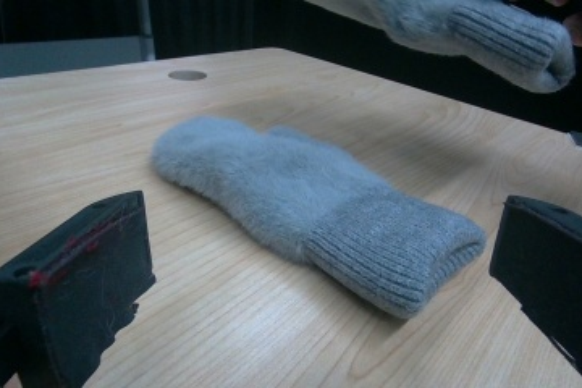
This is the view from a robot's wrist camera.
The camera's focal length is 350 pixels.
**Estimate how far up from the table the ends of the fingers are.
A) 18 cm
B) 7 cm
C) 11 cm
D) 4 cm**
B

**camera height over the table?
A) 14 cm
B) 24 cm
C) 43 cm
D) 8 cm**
A

